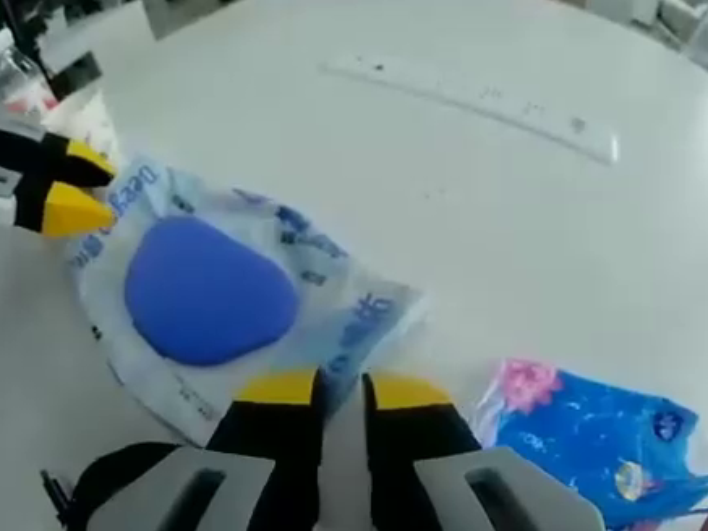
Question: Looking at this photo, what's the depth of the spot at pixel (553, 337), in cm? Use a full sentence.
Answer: The spot at pixel (553, 337) has a depth from the camera of 14.8 cm.

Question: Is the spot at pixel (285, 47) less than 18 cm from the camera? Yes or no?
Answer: No

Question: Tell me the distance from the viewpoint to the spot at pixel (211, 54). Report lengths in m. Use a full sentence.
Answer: From the lens, the spot at pixel (211, 54) is about 0.382 m away.

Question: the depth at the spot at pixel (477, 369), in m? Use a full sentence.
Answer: Looking through the camera, the spot at pixel (477, 369) is about 0.145 m away.

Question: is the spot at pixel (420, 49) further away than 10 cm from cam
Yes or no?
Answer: Yes

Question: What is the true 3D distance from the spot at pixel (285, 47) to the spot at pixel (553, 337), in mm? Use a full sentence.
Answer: Taking depth into account, the spot at pixel (285, 47) and the spot at pixel (553, 337) are 415 mm apart.

